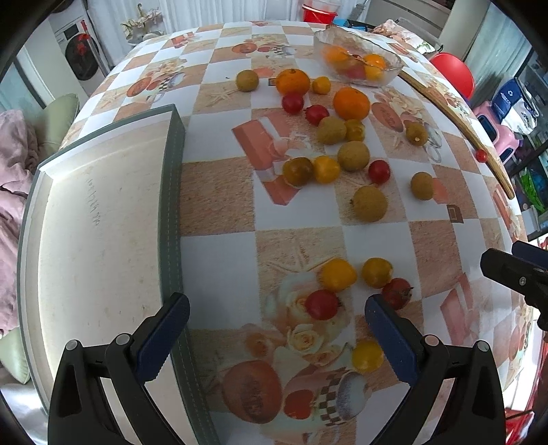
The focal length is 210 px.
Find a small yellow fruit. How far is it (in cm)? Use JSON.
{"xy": [337, 274], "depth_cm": 12.5}
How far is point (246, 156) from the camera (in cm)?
16.6
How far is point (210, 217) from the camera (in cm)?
14.9
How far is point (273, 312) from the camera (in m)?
0.131
